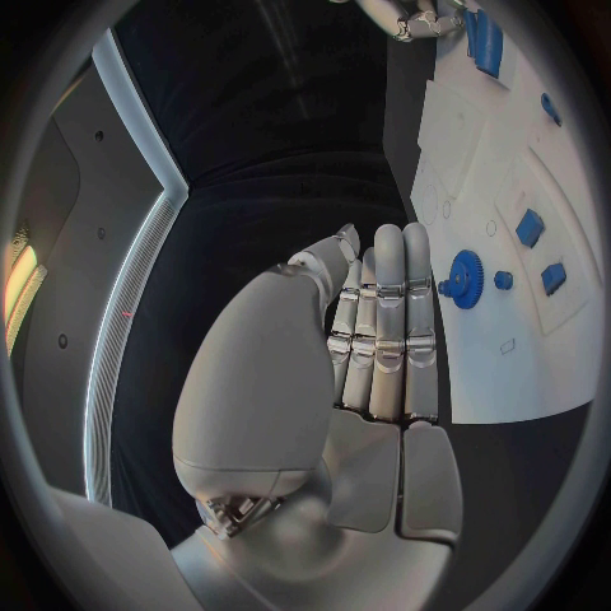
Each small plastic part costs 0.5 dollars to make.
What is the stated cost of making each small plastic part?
0.5 dollars
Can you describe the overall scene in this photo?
A grey robotic hand with metallic joints fills the middle of a round, fisheye-style view. To the right is a white surface holding several blue parts, and part of another robotic hand shows at the top. Dark fabric hangs behind, with a bright light strip on the left.
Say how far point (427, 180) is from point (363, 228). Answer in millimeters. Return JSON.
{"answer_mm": 365}
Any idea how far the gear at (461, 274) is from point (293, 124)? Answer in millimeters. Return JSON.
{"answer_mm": 1148}
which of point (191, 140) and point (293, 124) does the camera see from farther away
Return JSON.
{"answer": "point (191, 140)"}
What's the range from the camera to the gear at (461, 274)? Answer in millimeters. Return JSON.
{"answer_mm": 162}
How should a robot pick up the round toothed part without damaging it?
Grip it gently, avoiding pressure on the teeth.
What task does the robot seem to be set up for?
It seems to be set up to pick up and sort or assemble parts on a work surface.
